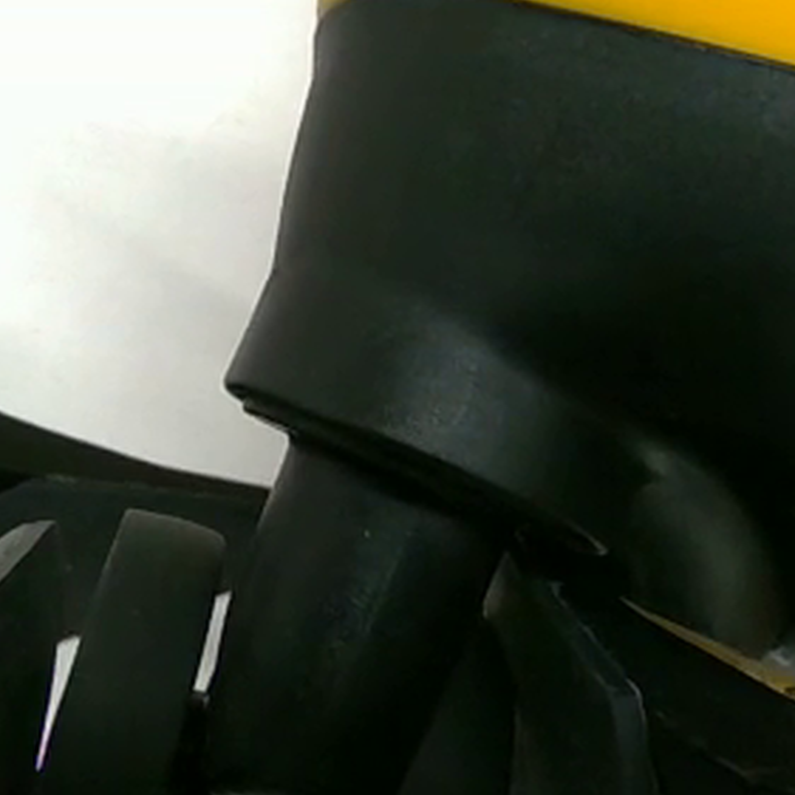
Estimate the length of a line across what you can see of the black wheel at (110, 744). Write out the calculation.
Actual size ≈ 1.3 cm
Opposite edges: (55, 726), (173, 765)
Apparent size = √((173 - 55)² + (765 - 726)²) = 124 px
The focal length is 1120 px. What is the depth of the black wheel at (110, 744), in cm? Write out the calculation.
Depth = focal length · actual size / apparent size = 1120 · 1.3 / 124 = 11.7 cm
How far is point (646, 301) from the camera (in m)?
0.104
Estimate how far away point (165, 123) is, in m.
0.373
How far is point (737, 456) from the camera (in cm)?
10.5
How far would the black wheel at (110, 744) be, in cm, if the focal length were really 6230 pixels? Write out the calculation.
Depth = focal length · actual size / apparent size = 6230 · 1.3 / 124 = 65.3 cm
